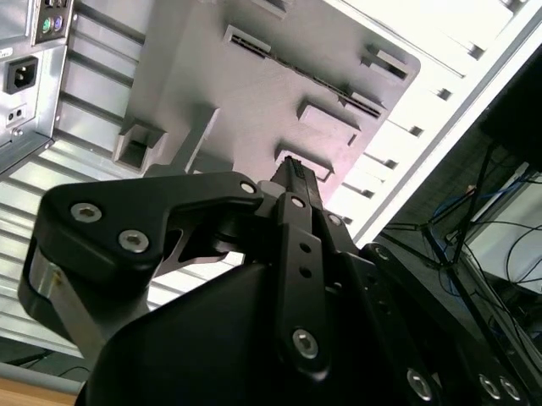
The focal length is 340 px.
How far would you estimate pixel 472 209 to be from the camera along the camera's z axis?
1128 millimetres

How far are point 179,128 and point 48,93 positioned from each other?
0.116 m

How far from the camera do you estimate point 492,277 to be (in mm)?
1418

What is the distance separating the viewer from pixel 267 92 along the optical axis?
0.296m

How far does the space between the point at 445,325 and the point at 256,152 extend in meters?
0.256

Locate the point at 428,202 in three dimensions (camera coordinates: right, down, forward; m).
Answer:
(0.627, 0.006, 1.323)

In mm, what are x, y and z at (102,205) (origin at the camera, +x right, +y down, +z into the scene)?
(-39, 1, 79)

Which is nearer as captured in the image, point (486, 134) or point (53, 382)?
point (53, 382)

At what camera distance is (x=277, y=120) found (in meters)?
0.309

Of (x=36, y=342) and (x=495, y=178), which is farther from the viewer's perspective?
(x=495, y=178)

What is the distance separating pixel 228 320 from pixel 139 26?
283 mm

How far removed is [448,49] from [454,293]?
1.623 m

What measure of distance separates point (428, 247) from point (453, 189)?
246mm

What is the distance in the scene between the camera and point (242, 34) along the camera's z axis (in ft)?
0.816

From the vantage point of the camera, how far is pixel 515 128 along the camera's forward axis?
103.9cm

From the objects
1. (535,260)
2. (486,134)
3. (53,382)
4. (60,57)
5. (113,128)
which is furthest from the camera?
(535,260)

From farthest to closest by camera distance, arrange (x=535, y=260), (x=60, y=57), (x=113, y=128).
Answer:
(x=535, y=260), (x=113, y=128), (x=60, y=57)

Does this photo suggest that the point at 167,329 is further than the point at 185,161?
No

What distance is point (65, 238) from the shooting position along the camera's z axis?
2.72 inches

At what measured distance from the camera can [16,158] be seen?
27.7 centimetres

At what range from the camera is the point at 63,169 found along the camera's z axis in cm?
34.8

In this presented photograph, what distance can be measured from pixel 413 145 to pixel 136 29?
0.892ft

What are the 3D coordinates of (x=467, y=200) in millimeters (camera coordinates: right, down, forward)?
(753, -4, 1266)
